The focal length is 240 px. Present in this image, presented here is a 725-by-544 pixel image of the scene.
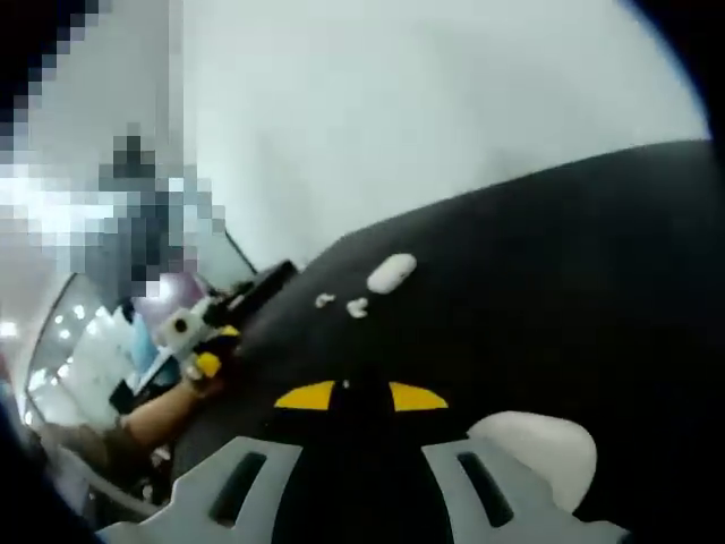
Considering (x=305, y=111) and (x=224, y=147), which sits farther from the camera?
(x=224, y=147)

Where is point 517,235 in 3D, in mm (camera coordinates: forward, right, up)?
(196, 150, 37)

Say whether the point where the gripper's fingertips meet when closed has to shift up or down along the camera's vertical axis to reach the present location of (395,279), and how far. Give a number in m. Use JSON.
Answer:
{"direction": "up", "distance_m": 0.048}

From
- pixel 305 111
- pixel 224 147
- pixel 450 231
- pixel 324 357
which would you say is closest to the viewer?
pixel 324 357

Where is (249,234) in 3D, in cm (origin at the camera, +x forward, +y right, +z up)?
(164.2, -84.8, 29.3)

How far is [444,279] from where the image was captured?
0.220 m

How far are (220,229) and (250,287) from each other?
3.798 feet

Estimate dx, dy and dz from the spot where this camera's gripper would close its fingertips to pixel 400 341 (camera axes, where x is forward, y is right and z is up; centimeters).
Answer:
(5.7, 1.9, 0.0)

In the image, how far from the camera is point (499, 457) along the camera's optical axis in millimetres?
45

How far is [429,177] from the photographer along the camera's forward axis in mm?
451

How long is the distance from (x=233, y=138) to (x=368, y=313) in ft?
3.471

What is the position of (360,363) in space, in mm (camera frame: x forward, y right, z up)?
(191, -2, -76)

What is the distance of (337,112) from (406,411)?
586 millimetres

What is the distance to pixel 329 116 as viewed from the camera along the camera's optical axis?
19.27 inches

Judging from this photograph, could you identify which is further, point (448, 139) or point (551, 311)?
point (448, 139)

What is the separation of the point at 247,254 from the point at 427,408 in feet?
7.901

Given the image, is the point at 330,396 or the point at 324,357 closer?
the point at 330,396

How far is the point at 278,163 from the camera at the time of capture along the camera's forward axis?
2.534 feet

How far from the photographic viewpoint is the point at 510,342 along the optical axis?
0.117m

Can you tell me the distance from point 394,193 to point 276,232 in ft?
2.869

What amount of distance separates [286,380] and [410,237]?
27.7 cm

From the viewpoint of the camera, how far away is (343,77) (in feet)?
1.261

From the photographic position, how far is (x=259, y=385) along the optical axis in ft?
0.855

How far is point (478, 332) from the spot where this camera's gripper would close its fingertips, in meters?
0.068

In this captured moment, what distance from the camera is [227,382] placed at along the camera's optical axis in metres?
0.333

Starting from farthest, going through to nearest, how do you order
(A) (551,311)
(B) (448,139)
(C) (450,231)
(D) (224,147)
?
(D) (224,147)
(B) (448,139)
(C) (450,231)
(A) (551,311)

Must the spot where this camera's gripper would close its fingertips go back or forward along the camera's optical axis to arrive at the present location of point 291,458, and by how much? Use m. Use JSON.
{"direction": "back", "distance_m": 0.078}
